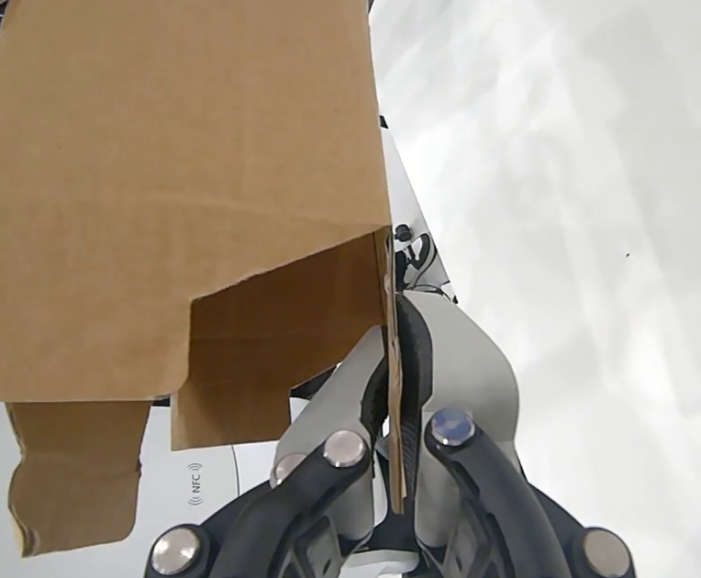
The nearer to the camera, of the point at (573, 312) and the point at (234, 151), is the point at (234, 151).
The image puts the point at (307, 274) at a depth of 0.167 m.
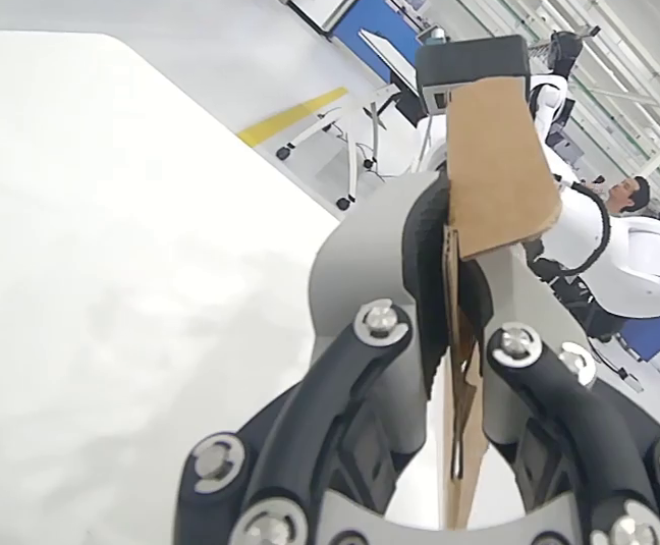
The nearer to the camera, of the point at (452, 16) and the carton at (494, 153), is the carton at (494, 153).
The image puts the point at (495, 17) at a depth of 5.276 m.
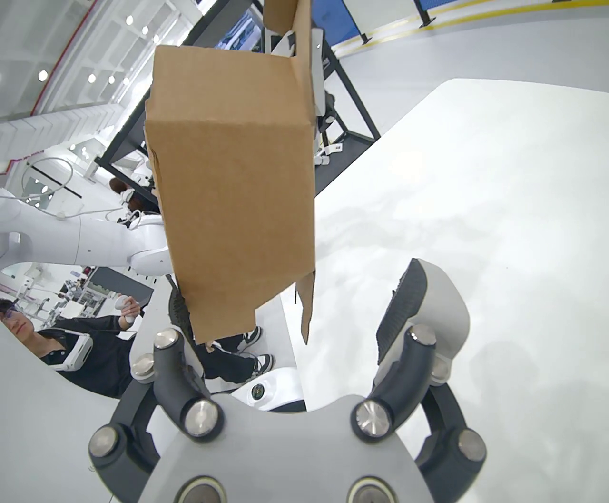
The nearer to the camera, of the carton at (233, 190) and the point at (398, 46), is the carton at (233, 190).
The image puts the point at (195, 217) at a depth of 0.107 m.
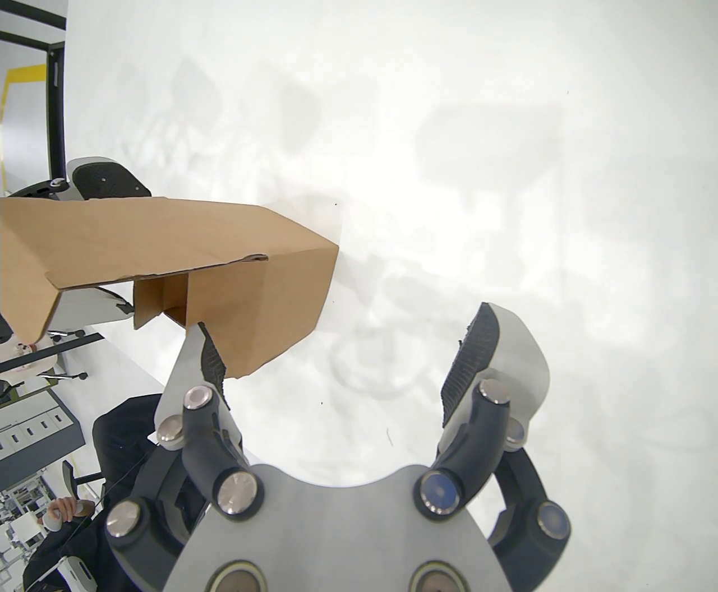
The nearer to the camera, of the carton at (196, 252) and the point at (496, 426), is the point at (496, 426).
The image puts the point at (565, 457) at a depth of 0.175 m.
